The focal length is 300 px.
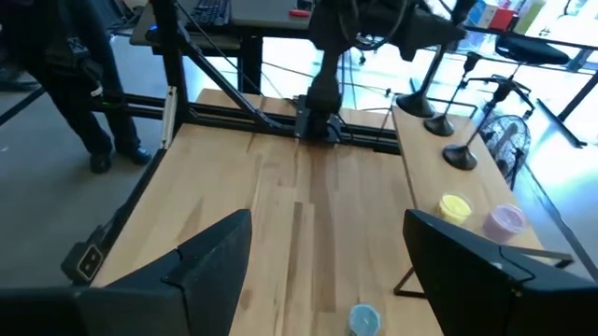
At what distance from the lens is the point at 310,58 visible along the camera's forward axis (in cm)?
299.4

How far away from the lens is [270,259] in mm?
562

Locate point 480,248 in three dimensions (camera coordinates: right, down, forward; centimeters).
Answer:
(4.3, 2.0, 7.3)

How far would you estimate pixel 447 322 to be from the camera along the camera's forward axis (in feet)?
0.27

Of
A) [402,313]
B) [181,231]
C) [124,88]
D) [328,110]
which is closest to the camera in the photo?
[402,313]

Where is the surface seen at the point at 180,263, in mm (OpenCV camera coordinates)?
(-27, 21, 65)

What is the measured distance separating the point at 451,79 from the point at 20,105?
372.1 cm

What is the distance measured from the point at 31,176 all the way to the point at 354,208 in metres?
1.87

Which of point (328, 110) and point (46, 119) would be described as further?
point (46, 119)

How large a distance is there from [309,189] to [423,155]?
0.26 meters

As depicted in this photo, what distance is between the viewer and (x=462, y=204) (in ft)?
1.57

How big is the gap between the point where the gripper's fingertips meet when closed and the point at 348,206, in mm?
583

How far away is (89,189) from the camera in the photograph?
161.8 cm

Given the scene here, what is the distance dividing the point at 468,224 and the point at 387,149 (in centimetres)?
37.6

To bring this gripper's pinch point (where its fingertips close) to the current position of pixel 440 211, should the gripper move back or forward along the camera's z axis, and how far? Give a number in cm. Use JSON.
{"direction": "forward", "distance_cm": 36.7}

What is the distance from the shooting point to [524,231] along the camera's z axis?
49.7 cm

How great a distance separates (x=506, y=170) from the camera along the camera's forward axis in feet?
5.96

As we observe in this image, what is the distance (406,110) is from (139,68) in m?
2.61

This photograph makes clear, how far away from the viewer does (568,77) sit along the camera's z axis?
3.65m

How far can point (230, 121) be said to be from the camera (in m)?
0.82

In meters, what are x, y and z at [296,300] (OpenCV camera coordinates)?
(-0.014, 0.226, 0.517)

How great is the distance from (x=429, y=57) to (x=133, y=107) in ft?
11.80

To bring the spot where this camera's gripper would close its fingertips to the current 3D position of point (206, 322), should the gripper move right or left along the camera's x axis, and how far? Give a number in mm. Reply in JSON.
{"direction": "left", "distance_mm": 33}

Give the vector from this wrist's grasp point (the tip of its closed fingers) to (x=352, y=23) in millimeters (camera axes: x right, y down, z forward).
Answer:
(50, -202, 272)

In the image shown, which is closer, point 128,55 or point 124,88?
point 124,88

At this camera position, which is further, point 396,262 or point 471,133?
point 471,133

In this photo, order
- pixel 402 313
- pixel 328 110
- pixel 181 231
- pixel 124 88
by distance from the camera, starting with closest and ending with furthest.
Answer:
1. pixel 402 313
2. pixel 181 231
3. pixel 328 110
4. pixel 124 88
